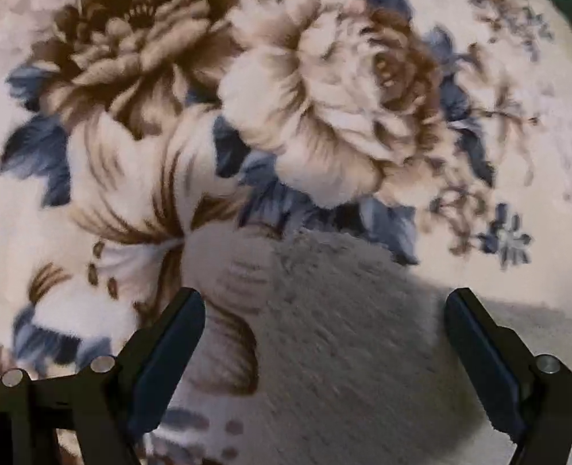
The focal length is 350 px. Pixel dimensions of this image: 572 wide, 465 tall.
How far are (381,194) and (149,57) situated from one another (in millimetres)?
176

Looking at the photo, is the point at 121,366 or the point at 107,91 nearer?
the point at 121,366

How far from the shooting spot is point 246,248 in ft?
0.648

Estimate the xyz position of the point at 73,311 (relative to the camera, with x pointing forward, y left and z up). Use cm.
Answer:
(16.5, 11.6, -4.5)

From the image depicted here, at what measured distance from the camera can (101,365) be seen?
0.251 feet

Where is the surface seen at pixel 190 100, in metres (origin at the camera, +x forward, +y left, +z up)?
(0.197, 0.058, 0.078)

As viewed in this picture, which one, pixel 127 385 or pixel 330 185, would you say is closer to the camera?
pixel 127 385

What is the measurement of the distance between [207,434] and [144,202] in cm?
13.5

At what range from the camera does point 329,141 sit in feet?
0.724

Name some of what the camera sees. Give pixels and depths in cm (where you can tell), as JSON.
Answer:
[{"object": "floral blanket", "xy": [262, 80], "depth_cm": 21.2}, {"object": "fluffy grey pants", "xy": [344, 379]}]

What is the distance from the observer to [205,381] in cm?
18.2

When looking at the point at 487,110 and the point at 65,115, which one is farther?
the point at 487,110

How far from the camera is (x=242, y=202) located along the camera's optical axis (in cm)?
20.0

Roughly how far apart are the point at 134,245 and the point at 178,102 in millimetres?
87

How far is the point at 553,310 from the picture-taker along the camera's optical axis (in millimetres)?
263

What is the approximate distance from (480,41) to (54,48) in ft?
1.232

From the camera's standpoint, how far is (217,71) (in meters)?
0.204

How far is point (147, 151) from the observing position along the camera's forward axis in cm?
18.7
